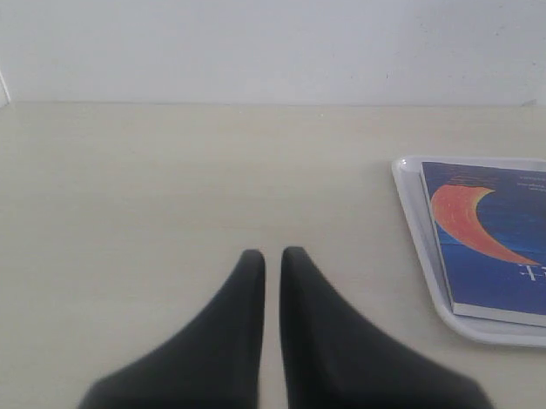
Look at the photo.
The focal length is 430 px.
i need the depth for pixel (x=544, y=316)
about 0.338 m

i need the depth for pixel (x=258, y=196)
about 0.480 m

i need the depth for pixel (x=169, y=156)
about 0.555 m

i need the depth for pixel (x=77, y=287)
about 0.376 m

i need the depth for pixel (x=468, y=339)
about 0.329 m

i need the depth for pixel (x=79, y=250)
about 0.413 m

